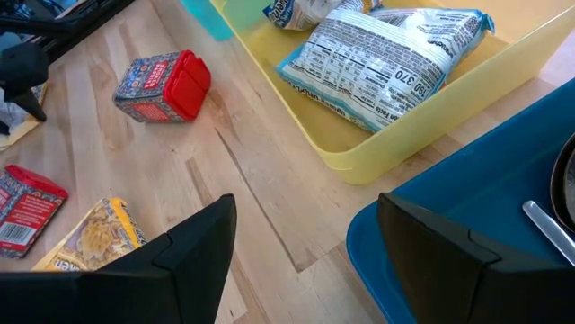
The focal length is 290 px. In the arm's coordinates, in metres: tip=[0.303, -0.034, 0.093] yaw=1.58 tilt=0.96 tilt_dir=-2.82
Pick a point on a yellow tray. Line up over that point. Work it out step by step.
Yellow tray: pixel (360, 154)
Spot straight below the gripper: (339, 236)
Error right in the picture ≈ 0.015 m
Error up in the picture ≈ 0.046 m
Picture right, in the arm's axes = (cos(yaw), sin(yaw)) = (cos(1.58), sin(1.58)) = (-0.009, 1.000)
Picture up, in the arm's axes = (-sin(yaw), cos(yaw)) = (-1.000, -0.009)
Move = error right × picture right + error up × picture up = 0.015 × (-0.009, 1.000) + 0.046 × (-1.000, -0.009) = (-0.046, 0.015) m
Target = tip + move = (0.303, -0.034) + (-0.046, 0.015) = (0.257, -0.019) m
Distance to move = √((-0.046)² + 0.015²) = 0.048 m
Lined up to begin with (within 0.02 m)? 0.048 ≥ 0.02, so no
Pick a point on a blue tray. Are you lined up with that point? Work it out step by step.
Blue tray: pixel (476, 188)
Spot straight below the gripper: (339, 236)
Error right in the picture ≈ 0.075 m
Error up in the picture ≈ 0.035 m
Picture right, in the arm's axes = (cos(yaw), sin(yaw)) = (cos(1.58), sin(1.58)) = (-0.009, 1.000)
Picture up, in the arm's axes = (-sin(yaw), cos(yaw)) = (-1.000, -0.009)
Move = error right × picture right + error up × picture up = 0.075 × (-0.009, 1.000) + 0.035 × (-1.000, -0.009) = (-0.036, 0.075) m
Target = tip + move = (0.303, -0.034) + (-0.036, 0.075) = (0.267, 0.041) m
Distance to move = √((-0.036)² + 0.075²) = 0.083 m
Lined up (within 0.02 m)? 0.083 ≥ 0.02, so no
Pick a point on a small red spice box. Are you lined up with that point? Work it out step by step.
Small red spice box: pixel (160, 94)
Spot straight below the gripper: (339, 236)
Error right in the picture ≈ -0.162 m
Error up in the picture ≈ 0.157 m
Picture right, in the arm's axes = (cos(yaw), sin(yaw)) = (cos(1.58), sin(1.58)) = (-0.009, 1.000)
Picture up, in the arm's axes = (-sin(yaw), cos(yaw)) = (-1.000, -0.009)
Move = error right × picture right + error up × picture up = -0.162 × (-0.009, 1.000) + 0.157 × (-1.000, -0.009) = (-0.156, -0.163) m
Target = tip + move = (0.303, -0.034) + (-0.156, -0.163) = (0.147, -0.197) m
Distance to move = √((-0.156)² + (-0.163)²) = 0.226 m
Lined up (within 0.02 m)? 0.226 ≥ 0.02, so no
